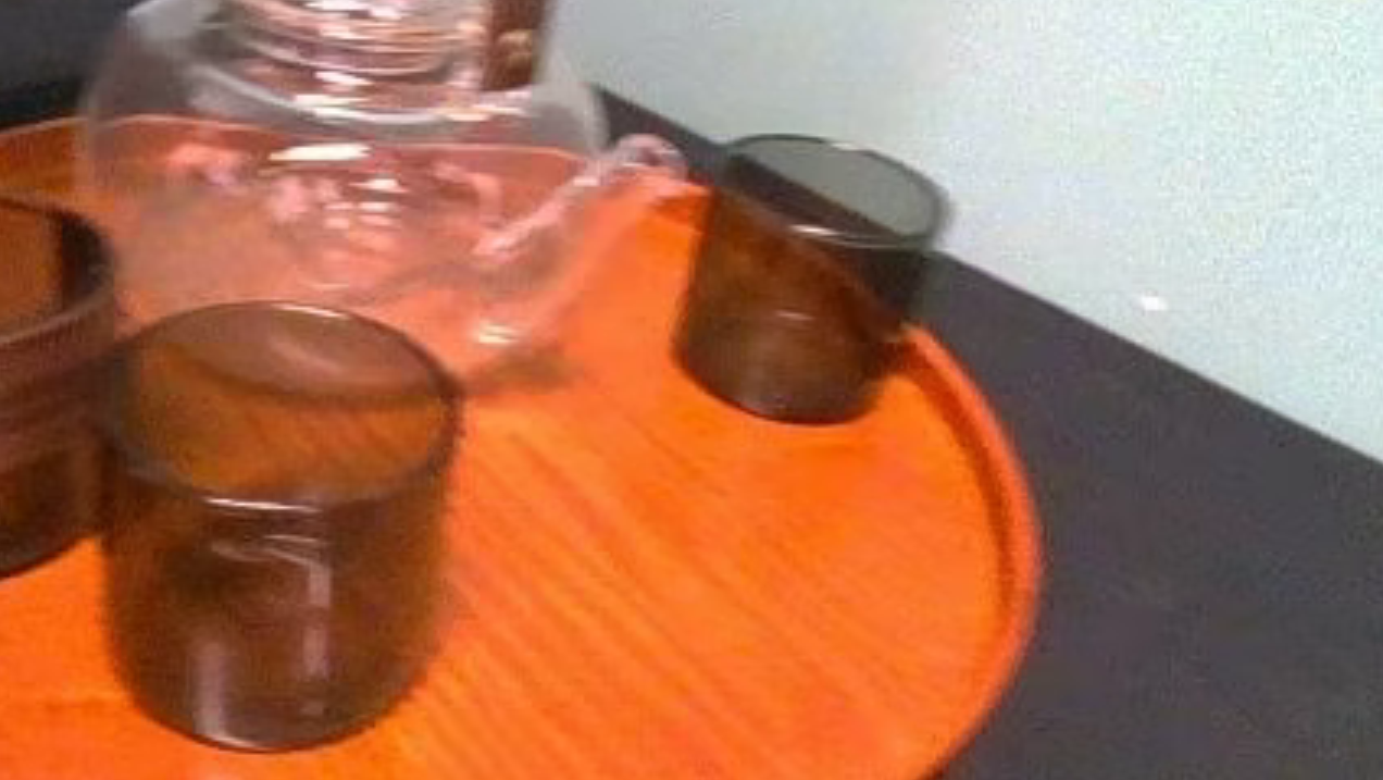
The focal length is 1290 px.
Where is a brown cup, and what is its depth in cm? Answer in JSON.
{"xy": [282, 432], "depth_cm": 26.9}
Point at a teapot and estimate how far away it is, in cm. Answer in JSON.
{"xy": [324, 128], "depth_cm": 30.1}
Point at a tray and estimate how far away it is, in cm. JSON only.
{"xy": [732, 628], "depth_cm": 28.7}
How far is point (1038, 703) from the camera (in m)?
0.286
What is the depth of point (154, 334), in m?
0.239
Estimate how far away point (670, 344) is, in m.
0.387
